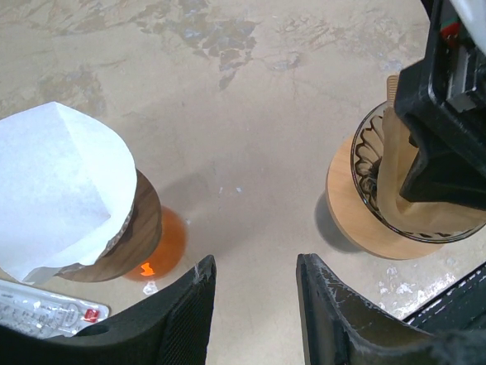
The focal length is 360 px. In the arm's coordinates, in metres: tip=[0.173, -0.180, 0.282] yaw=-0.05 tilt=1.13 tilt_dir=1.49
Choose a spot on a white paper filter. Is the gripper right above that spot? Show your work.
White paper filter: pixel (36, 194)
Spot straight below the gripper: (261, 294)
Gap right in the picture ≈ -0.151 m
Gap up in the picture ≈ 0.056 m
Picture right, in the arm's axes = (cos(yaw), sin(yaw)) = (cos(-0.05), sin(-0.05)) = (0.999, -0.050)
Picture up, in the arm's axes = (-sin(yaw), cos(yaw)) = (0.050, 0.999)
Move = gap right · picture right + gap up · picture up = -0.151 · (0.999, -0.050) + 0.056 · (0.050, 0.999) = (-0.148, 0.063) m
Goal = tip + move = (0.173, -0.180) + (-0.148, 0.063) = (0.025, -0.117) m
Length of the move = √((-0.148)² + 0.063²) = 0.161 m
Lined up (within 0.02 m)? 0.161 ≥ 0.02, so no
